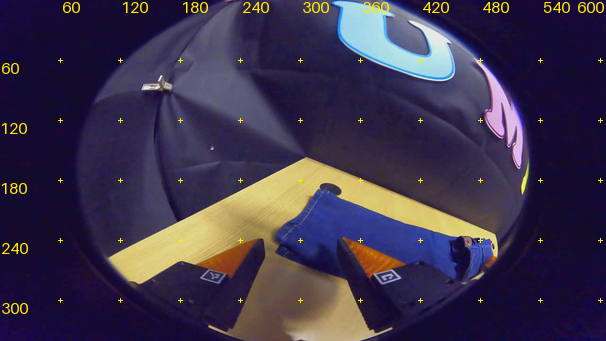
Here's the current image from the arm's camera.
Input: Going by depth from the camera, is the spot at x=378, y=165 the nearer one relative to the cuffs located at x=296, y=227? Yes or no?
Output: No.
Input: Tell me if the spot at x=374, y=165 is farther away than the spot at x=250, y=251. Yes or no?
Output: Yes.
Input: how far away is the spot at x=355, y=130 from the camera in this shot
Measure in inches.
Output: Around 13.5in.
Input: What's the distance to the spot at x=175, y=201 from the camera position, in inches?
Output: Around 13.8in.
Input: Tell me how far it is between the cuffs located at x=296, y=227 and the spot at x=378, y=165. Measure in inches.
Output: Around 11.7in.
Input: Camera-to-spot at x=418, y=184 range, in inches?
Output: Around 13.4in.
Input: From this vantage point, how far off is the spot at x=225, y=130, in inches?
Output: Around 15.3in.
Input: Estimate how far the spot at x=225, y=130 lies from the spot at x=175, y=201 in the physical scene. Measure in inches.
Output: Around 12.0in.
